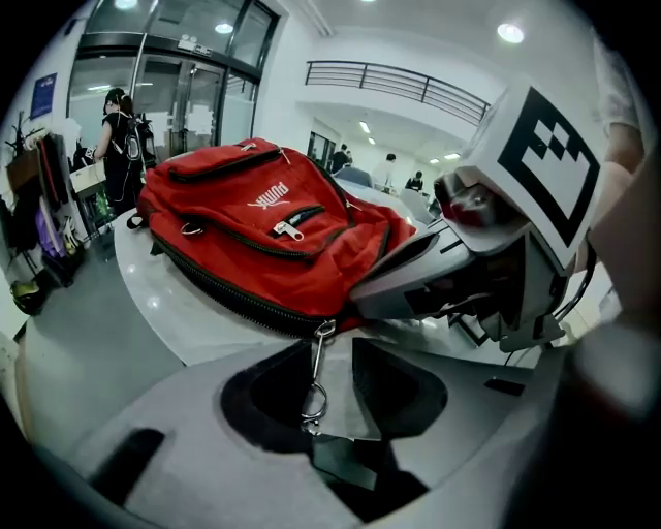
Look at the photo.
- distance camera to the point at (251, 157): 201 mm.
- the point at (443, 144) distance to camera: 3009 mm.
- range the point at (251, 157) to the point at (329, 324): 260 mm.
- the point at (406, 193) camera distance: 1335 mm.
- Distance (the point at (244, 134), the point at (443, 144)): 4905 mm.
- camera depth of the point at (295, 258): 156 mm.
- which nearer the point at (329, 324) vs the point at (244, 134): The point at (329, 324).
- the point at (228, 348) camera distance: 97 mm.
